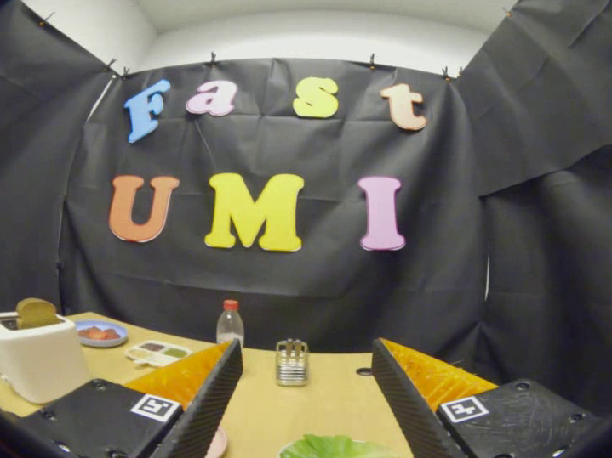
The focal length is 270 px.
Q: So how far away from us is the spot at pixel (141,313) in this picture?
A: ~89.3cm
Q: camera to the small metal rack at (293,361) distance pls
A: ~56.8cm
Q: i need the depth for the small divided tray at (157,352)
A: ~61.1cm
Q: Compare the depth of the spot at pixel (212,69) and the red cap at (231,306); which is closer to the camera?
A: The red cap at (231,306)
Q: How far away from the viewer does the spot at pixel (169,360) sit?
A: ~57.4cm
